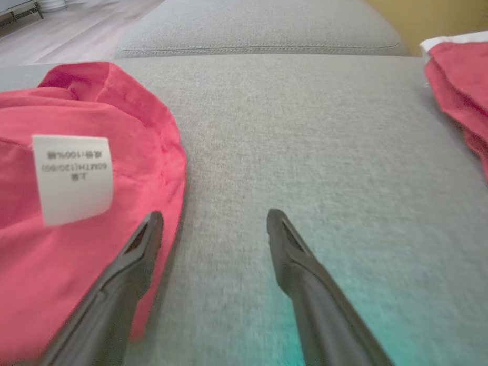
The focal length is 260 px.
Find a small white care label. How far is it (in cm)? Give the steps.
Position in the image: (73, 158)
Opposite edges: (69, 136), (80, 219)
Span in the image = √((80 − 69)² + (219 − 136)²) = 84 px
Physical span ≈ 3.2 cm
Depth = focal length × physical span / span in the image = 260 × 3.2 / 84 = 9.9 cm
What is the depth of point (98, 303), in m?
0.065
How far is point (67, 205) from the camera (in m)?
0.097
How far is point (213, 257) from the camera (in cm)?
11.0
